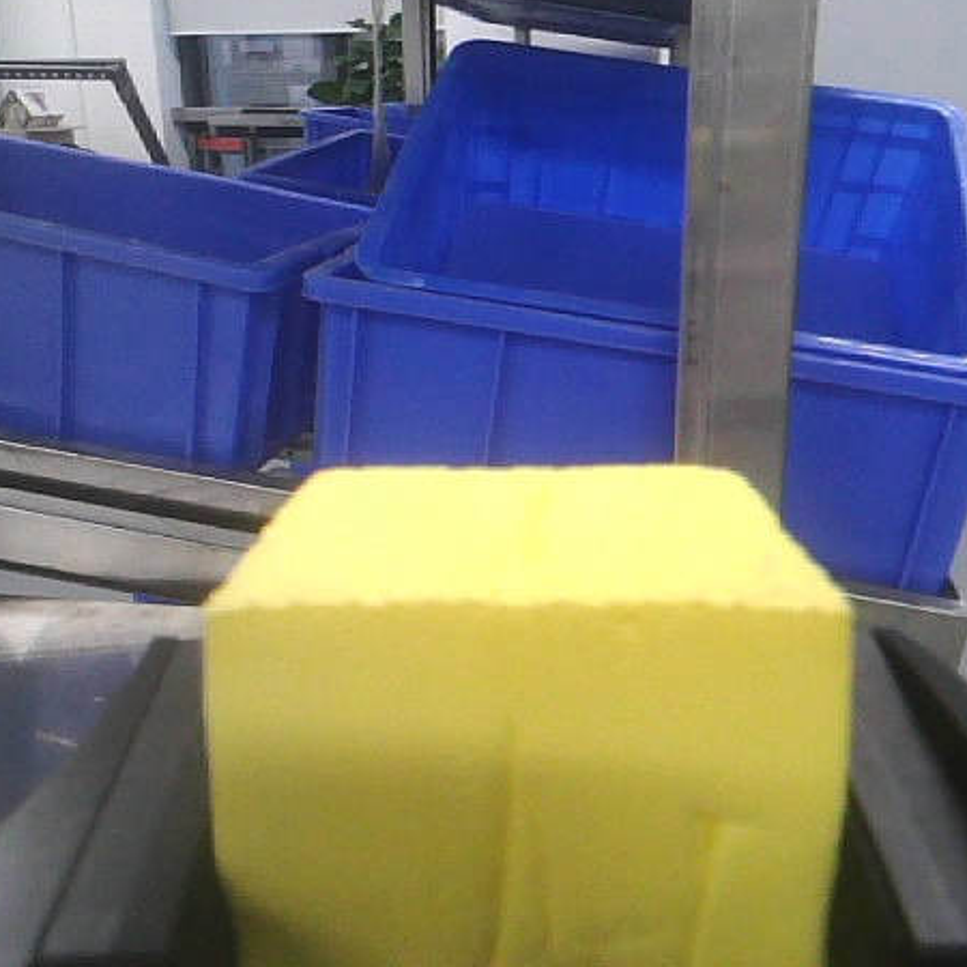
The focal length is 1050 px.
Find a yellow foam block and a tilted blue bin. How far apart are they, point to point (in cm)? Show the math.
Yellow foam block: at (527, 729), depth ≈ 7.8 cm
Tilted blue bin: at (544, 172), depth ≈ 93.0 cm
Gap across the image ≈ 24.0 cm
Depth gap = 93.0 - 7.8 = 85.2 cm
Total distance = √(gap across the image² + depth gap²) = √(24.0² + 85.2²) = 88.5 cm
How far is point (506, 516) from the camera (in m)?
0.091
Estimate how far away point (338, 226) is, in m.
0.913
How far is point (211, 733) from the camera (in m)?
0.080
